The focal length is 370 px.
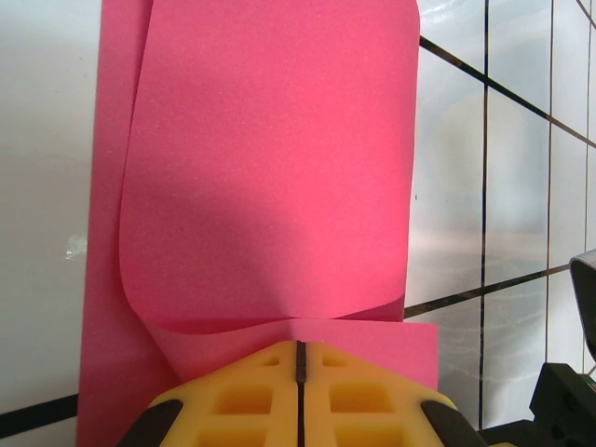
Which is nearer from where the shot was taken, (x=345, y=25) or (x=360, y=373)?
(x=360, y=373)

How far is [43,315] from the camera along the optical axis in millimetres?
62

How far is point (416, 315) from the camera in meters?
0.137

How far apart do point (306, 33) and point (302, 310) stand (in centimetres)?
7.3

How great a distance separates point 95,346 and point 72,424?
14 mm

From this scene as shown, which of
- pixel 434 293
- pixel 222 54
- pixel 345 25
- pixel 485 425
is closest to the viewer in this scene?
pixel 222 54

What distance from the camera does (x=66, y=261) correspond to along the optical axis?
0.210ft

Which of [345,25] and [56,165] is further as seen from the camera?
[345,25]

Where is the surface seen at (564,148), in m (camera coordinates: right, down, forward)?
(0.192, -0.055, 0.261)

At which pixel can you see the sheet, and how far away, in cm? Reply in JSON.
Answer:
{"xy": [270, 169], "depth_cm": 8.9}

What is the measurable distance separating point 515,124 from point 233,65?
176 millimetres

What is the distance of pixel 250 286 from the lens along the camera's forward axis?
86 mm

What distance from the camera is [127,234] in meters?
0.070

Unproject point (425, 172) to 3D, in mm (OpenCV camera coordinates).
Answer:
(49, -20, 139)

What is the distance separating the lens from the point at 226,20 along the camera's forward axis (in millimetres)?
83

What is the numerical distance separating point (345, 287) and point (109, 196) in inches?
2.58

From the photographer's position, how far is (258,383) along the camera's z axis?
71 mm

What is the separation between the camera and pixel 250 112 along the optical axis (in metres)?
0.086
